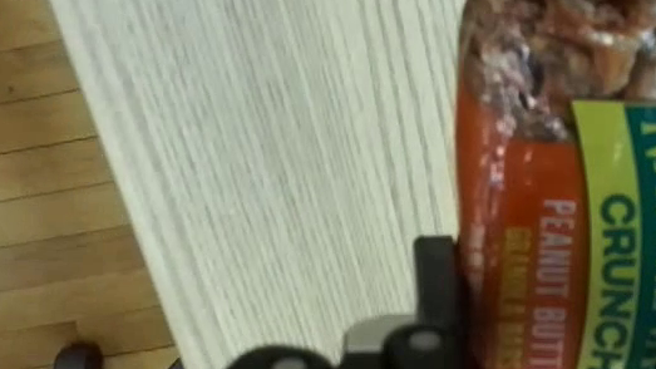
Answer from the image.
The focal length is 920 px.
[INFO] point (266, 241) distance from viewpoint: 34 cm
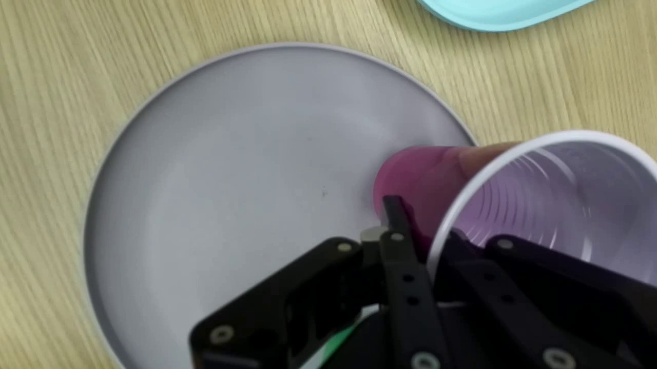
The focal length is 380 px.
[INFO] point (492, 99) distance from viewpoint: 25 cm
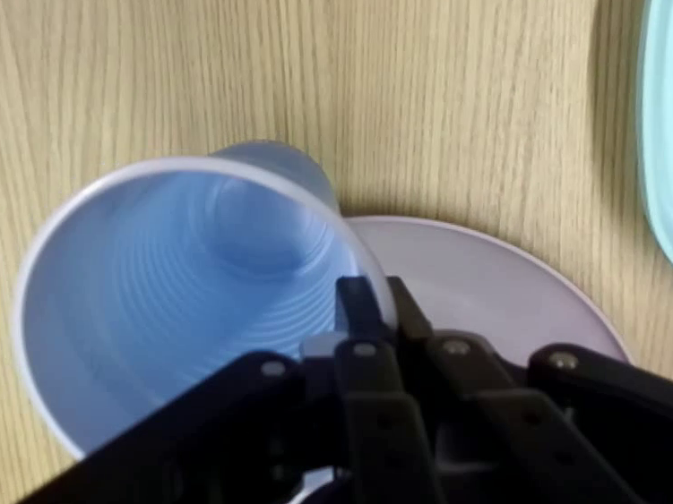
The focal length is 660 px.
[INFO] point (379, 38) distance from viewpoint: 30 cm
